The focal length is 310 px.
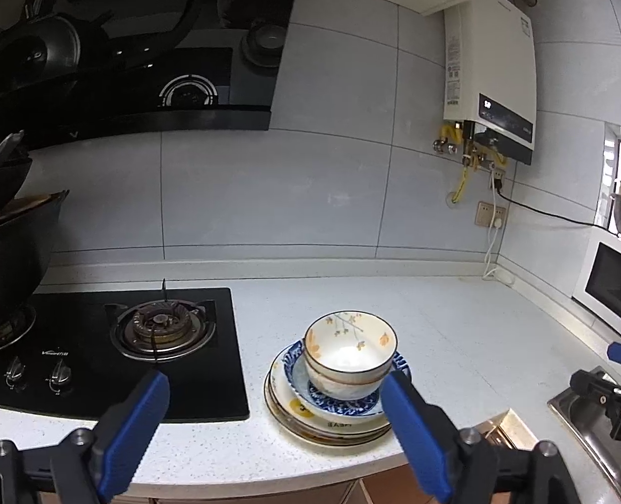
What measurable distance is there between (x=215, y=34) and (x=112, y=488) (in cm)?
72.3

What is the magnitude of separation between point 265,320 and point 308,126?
48.1cm

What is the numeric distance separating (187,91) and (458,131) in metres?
0.717

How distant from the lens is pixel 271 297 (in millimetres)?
721

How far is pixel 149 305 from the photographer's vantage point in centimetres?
55.7

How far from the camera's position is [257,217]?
0.774 metres

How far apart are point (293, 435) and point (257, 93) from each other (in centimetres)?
64.3

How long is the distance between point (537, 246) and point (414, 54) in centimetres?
77.4

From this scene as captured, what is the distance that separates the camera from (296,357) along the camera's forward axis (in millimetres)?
406

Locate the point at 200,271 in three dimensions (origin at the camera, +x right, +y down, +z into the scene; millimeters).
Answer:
(-289, 49, 768)

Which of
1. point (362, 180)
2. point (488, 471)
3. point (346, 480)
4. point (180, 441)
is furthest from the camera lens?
point (362, 180)

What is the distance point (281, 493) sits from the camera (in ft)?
1.050

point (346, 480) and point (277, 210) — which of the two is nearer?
point (346, 480)

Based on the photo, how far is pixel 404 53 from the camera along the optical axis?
72.1cm

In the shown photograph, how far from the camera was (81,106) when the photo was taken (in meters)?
0.480

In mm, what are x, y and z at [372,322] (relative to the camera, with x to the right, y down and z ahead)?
(88, 96, 412)

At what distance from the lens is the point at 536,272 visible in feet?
2.976

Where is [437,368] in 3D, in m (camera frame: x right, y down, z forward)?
(0.250, 0.215, 0.524)

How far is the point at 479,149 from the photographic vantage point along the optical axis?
0.861 meters

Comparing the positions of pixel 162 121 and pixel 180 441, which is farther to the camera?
pixel 162 121

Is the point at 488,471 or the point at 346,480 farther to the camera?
the point at 346,480

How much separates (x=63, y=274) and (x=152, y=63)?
0.603 m

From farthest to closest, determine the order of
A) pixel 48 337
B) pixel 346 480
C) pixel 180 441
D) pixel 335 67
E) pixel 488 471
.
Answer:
pixel 335 67 > pixel 48 337 > pixel 346 480 > pixel 180 441 > pixel 488 471
